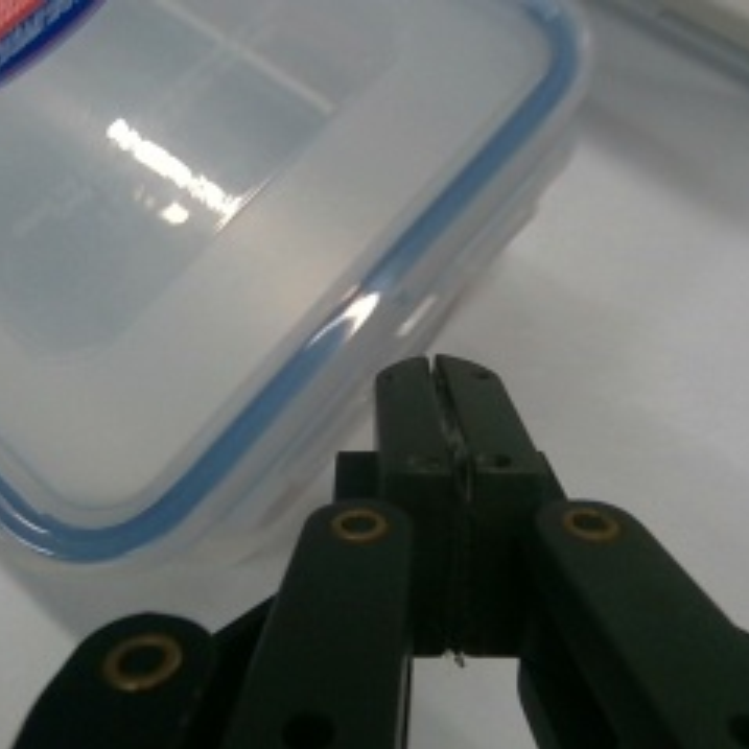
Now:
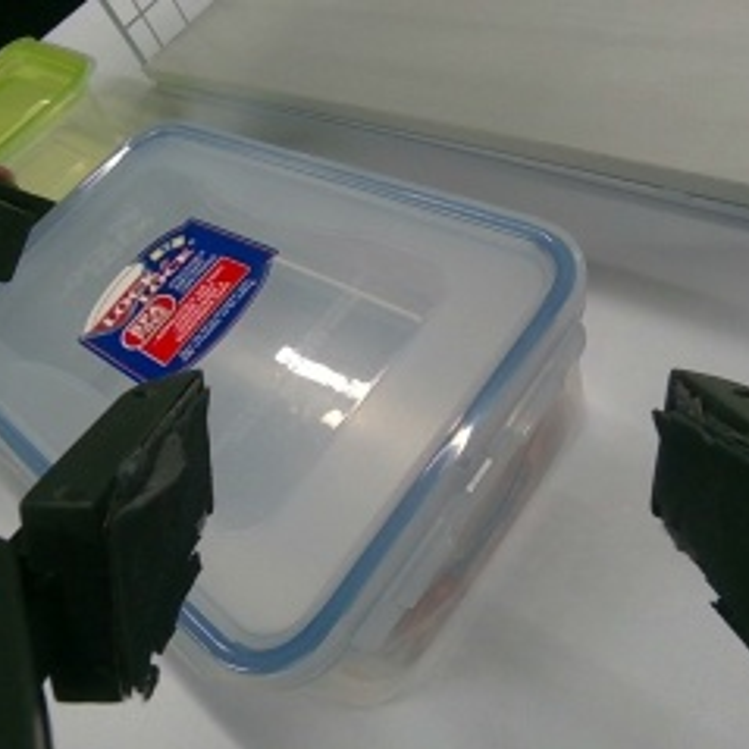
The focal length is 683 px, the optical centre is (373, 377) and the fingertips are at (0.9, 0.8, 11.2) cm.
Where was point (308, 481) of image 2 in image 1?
[159, 306]
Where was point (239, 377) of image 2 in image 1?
[59, 128]
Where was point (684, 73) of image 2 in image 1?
out of view
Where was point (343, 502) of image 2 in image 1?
[209, 345]
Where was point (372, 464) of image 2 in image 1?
[249, 302]
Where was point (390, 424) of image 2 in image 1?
[274, 252]
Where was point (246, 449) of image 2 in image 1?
[75, 231]
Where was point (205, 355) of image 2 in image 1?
[12, 79]
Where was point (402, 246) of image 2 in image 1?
out of view
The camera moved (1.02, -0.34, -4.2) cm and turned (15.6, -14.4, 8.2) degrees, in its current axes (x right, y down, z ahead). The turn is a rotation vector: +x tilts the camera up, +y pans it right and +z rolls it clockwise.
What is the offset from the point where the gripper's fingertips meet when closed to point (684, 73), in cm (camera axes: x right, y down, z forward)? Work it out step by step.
In image 1: out of view, so can't triangulate
Estimated depth ~ 25.2 cm
Right of the camera ~ 11.6 cm
Down from the camera ~ -11.4 cm
From the fingertips = (right, down, depth) - fingertips = (11.6, -11.4, 25.2) - (0.9, 0.8, 11.2) = (10.7, -12.2, 14.0) cm
Between the fingers? no
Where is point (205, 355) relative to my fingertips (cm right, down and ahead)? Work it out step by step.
In image 1: (12, 79)
Lens distortion: small, but there's too little parallax to triangulate reliably
Estimated depth ~ 17.5 cm
Right of the camera = (x - centre x) * depth / focal length = (205 - 373) * 17.5 / 683 = -4.3 cm
Down from the camera = (y - centre y) * depth / focal length = (355 - 377) * 17.5 / 683 = -0.6 cm
From the fingertips = (right, down, depth) - fingertips = (-4.3, -0.6, 17.5) - (0.9, 0.8, 11.2) = (-5.2, -1.4, 6.3) cm
Between the fingers? no
